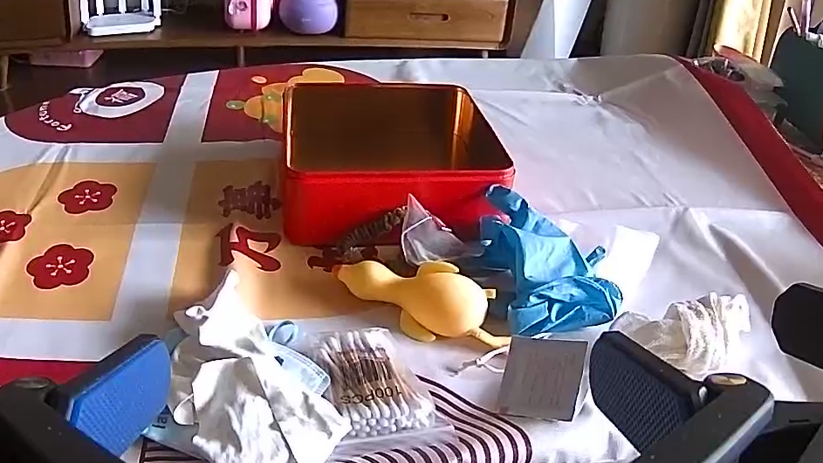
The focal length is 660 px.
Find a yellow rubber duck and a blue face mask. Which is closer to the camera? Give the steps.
Yellow rubber duck: at (433, 296), depth ≈ 43.2 cm
Blue face mask: at (308, 368), depth ≈ 38.1 cm
Comparison: 38.1 < 43.2
Closer: blue face mask
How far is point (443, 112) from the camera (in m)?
0.67
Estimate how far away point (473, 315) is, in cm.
42.6
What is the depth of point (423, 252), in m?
0.46
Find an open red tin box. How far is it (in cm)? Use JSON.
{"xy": [388, 184], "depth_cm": 49.4}
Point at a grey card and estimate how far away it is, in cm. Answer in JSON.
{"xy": [544, 377], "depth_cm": 36.7}
